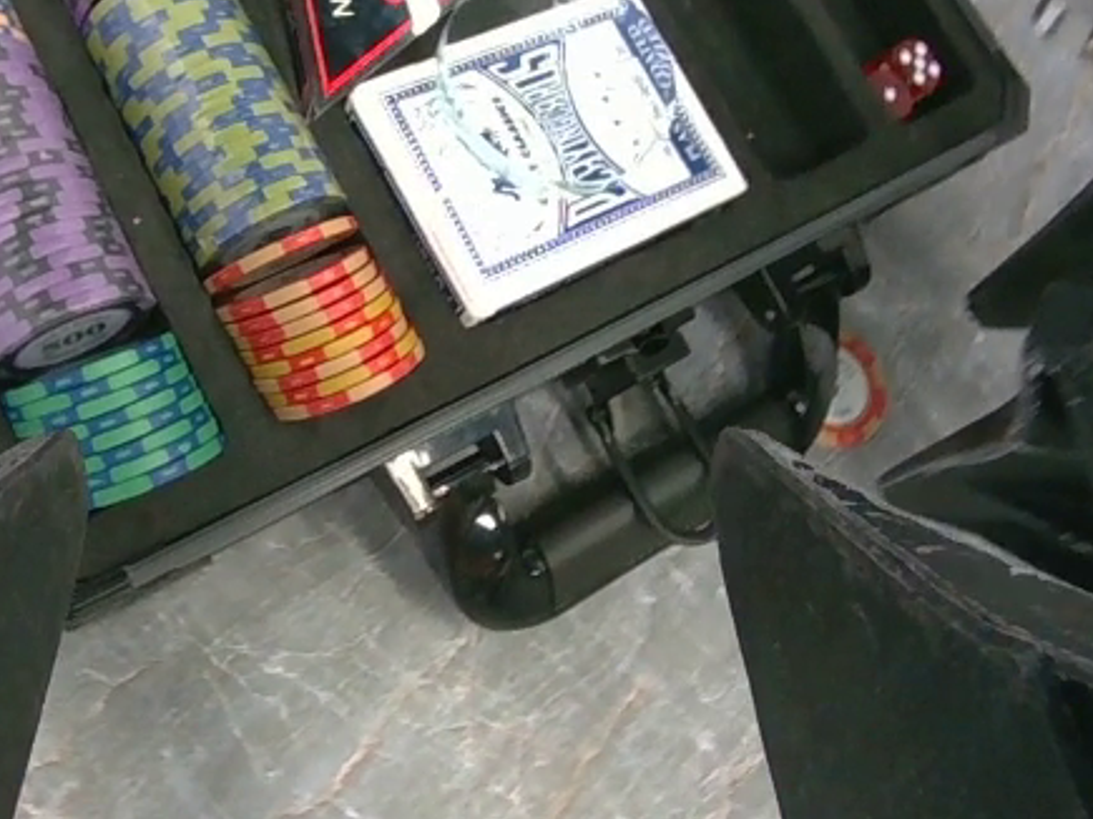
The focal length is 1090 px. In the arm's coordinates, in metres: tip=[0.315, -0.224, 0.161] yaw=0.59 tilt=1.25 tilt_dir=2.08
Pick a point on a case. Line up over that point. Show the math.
Case: pixel (775, 38)
Going straight down, the gripper lands at: (265, 589)
Gap right in the picture ~ 0.143 m
Gap up in the picture ~ 0.161 m
Picture right, in the arm's axes = (cos(yaw), sin(yaw)) = (cos(0.59), sin(0.59)) = (0.831, 0.556)
Picture up, in the arm's axes = (-sin(yaw), cos(yaw)) = (-0.556, 0.831)
Move = gap right * picture right + gap up * picture up = 0.143 * (0.831, 0.556) + 0.161 * (-0.556, 0.831) = (0.029, 0.213) m
Goal = tip + move = (0.315, -0.224) + (0.029, 0.213) = (0.344, -0.011) m
Distance to move = sqrt(0.029**2 + 0.213**2) = 0.215 m
Already lined up (within 0.02 m)? 0.215 >= 0.02, so no
